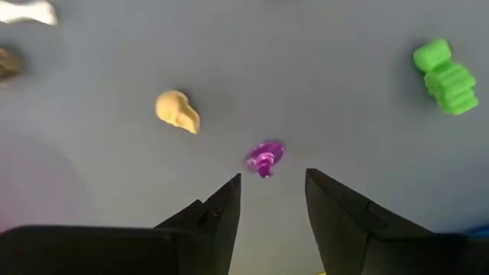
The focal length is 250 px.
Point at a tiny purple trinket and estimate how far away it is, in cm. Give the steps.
Pixel: (265, 155)
Edges: (255, 172), (273, 141)
Apparent span = sqrt((273 - 255)^2 + (172 - 141)^2) = 36 px
Actual span ≈ 2.0 cm
Depth = focal length * actual span / apparent span = 250 * 2.0 / 36 = 13.9 cm
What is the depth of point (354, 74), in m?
0.12
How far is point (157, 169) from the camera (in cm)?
14.6
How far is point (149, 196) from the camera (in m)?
0.15
